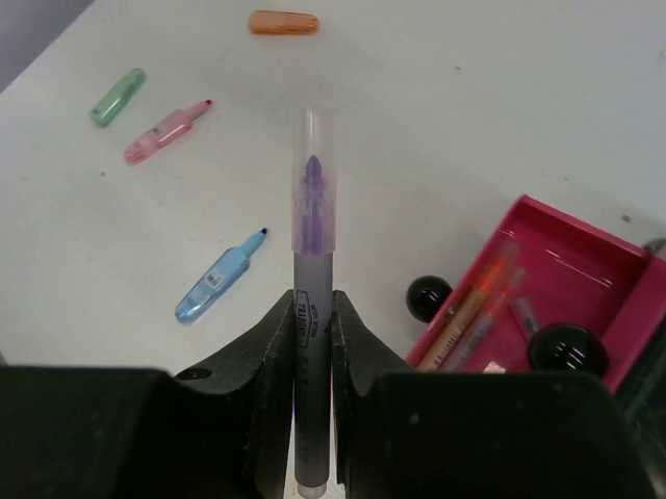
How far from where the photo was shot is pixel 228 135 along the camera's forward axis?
444 millimetres

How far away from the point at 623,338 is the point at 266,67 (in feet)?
1.42

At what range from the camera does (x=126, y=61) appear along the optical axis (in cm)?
52.1

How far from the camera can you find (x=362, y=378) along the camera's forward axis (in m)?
0.07

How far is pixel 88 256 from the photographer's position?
440 mm

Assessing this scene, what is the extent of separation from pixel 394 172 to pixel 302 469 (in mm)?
307

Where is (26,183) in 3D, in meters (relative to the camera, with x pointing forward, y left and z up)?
(0.496, 0.378, 0.089)

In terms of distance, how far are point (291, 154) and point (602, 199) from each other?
11.17 inches

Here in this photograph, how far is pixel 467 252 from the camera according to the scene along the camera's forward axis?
347 millimetres

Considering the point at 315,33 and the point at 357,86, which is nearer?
the point at 357,86

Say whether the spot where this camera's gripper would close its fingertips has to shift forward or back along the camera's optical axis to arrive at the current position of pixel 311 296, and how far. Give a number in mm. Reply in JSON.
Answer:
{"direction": "back", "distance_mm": 36}

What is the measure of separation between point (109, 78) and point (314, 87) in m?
0.28

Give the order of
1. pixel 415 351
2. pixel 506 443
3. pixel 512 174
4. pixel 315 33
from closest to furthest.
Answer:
pixel 506 443 < pixel 415 351 < pixel 512 174 < pixel 315 33

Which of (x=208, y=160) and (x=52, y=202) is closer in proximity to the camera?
(x=208, y=160)

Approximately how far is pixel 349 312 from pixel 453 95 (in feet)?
1.13

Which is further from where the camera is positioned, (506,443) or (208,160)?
(208,160)

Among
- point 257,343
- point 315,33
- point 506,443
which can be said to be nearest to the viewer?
point 506,443

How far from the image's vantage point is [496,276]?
0.26 m

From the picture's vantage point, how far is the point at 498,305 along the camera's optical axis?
25.5 cm

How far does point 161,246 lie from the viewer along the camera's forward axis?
0.42 metres

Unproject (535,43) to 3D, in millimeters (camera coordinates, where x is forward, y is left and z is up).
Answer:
(393, -197, 207)

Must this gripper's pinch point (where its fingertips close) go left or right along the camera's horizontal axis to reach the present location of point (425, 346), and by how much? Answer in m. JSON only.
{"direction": "right", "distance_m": 0.061}

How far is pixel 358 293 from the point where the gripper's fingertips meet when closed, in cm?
21.1

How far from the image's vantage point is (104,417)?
3.2cm

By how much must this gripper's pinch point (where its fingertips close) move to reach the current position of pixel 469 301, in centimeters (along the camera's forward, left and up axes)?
(10.5, -9.2, -1.3)

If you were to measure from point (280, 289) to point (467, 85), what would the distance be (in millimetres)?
268

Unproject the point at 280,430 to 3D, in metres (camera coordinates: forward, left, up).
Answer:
(0.092, 0.012, -0.040)
